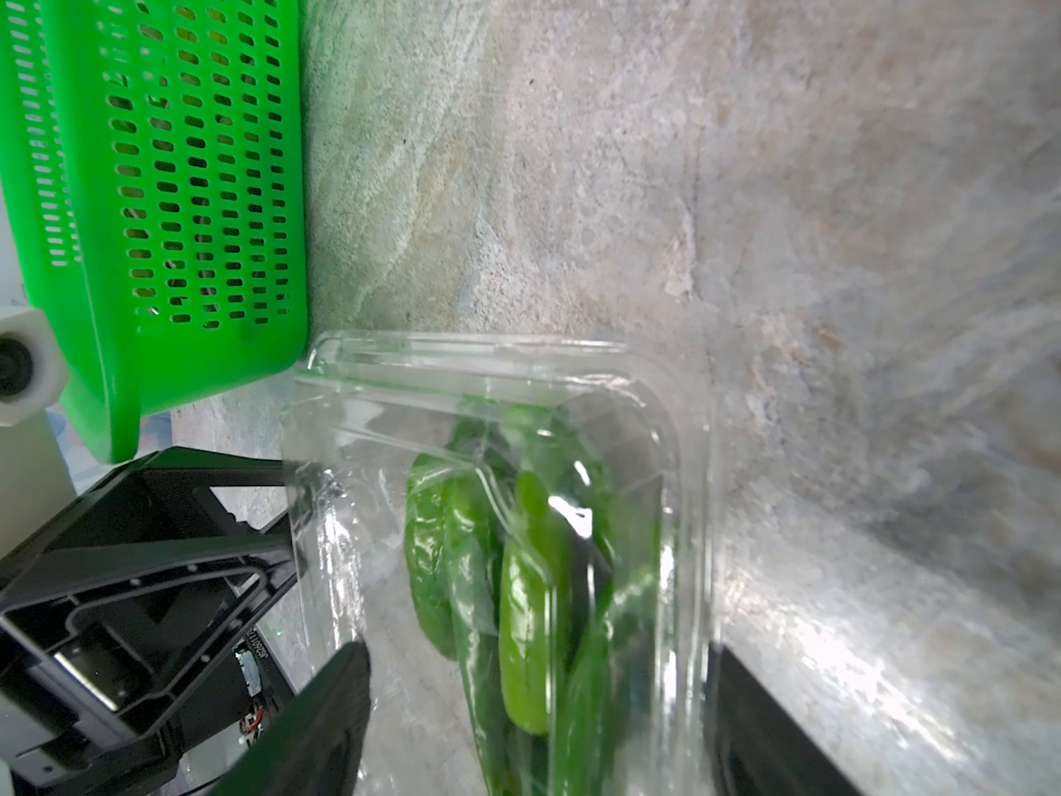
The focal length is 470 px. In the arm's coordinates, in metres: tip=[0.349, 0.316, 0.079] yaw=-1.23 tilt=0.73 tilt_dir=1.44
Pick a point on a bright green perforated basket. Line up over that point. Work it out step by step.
Bright green perforated basket: pixel (159, 167)
Going straight down, the gripper lands at: (675, 550)
Error right in the image: about -0.194 m
Error up in the image: about 0.123 m
Image right, in the arm's axes = (cos(yaw), sin(yaw)) = (cos(-1.23), sin(-1.23)) = (0.334, -0.942)
Image up, in the arm's axes = (-sin(yaw), cos(yaw)) = (0.942, 0.334)
Move = error right * image right + error up * image up = -0.194 * (0.334, -0.942) + 0.123 * (0.942, 0.334) = (0.051, 0.224) m
Goal = tip + move = (0.349, 0.316) + (0.051, 0.224) = (0.400, 0.540) m
Distance to move = sqrt(0.051^2 + 0.224^2) = 0.230 m
Already lined up (within 0.02 m)? 0.230 >= 0.02, so no
